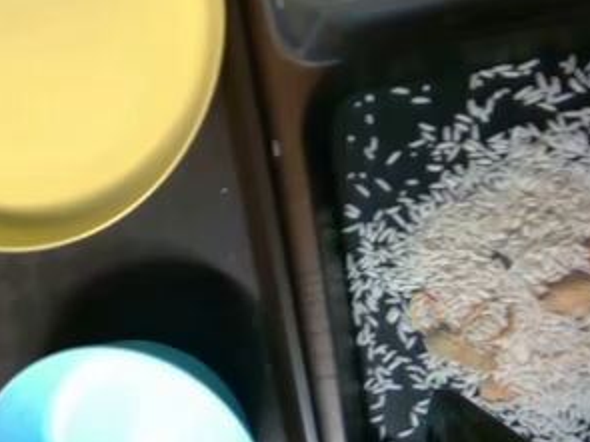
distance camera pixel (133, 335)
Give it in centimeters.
28.0
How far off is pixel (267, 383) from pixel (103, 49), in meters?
0.158
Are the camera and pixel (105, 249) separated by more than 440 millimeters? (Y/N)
N
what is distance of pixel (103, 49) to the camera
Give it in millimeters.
265
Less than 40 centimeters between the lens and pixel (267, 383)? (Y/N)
Y
